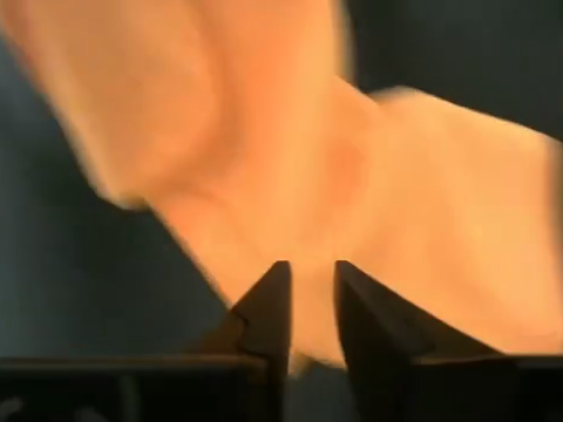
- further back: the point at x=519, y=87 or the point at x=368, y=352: The point at x=519, y=87.
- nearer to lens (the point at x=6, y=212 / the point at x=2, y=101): The point at x=6, y=212.
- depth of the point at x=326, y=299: 0.165 metres.
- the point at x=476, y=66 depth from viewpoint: 0.211 metres.
